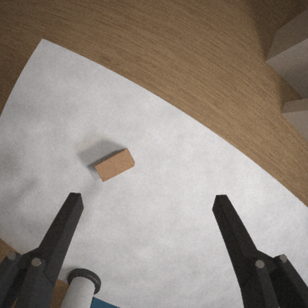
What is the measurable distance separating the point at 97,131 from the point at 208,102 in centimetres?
98.1

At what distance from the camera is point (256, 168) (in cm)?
39.9

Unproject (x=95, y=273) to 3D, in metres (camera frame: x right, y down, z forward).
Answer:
(-0.143, 0.307, 0.402)

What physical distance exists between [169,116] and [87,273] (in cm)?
41.7

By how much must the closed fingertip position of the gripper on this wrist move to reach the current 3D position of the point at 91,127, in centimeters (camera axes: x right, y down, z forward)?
(-12.1, -8.6, 24.3)

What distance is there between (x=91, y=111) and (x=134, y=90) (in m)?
0.10

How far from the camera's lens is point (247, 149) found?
123.0 cm

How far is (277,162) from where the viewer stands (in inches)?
49.59

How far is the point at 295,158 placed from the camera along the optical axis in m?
1.27

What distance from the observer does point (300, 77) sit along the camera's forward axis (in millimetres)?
1038

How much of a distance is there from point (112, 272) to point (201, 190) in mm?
299

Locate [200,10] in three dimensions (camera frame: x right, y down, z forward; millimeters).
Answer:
(369, -1057, 1106)

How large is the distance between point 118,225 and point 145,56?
1.08 m

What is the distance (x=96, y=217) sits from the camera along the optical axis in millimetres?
386

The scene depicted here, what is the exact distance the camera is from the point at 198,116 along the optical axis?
118.4 centimetres

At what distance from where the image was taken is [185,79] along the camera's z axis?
3.787 ft

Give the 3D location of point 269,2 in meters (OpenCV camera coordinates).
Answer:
(1.088, -1.376, 1.121)

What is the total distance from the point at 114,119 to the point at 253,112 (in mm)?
1170

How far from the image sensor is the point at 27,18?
1.01m
